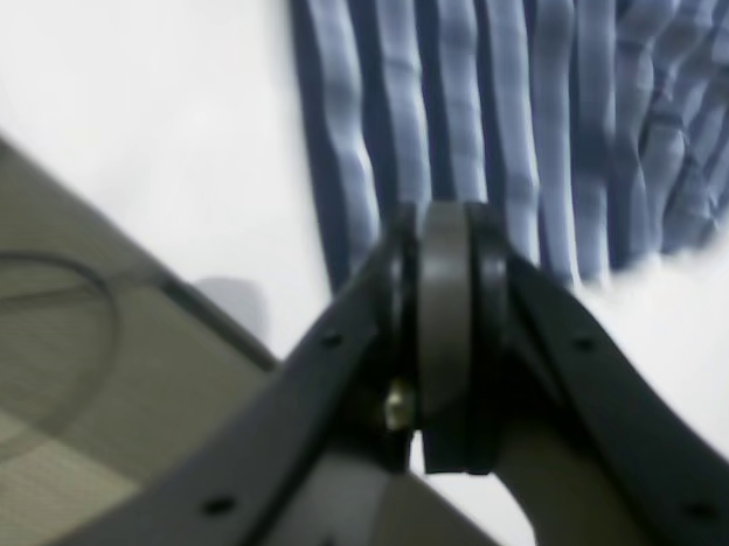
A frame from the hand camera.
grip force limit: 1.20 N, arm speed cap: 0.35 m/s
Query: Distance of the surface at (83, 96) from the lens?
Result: 15.1 cm.
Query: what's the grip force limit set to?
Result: 1.20 N
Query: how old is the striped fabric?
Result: i can't tell its age from a photo.
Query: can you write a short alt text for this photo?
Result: a dark gripper reaches toward a striped, wrinkled piece of fabric on a white surface.
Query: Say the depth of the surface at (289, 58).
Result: 17.8 cm.
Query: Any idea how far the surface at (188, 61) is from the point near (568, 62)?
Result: 15.6 cm.
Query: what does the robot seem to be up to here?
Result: handling a cloth, maybe folding it
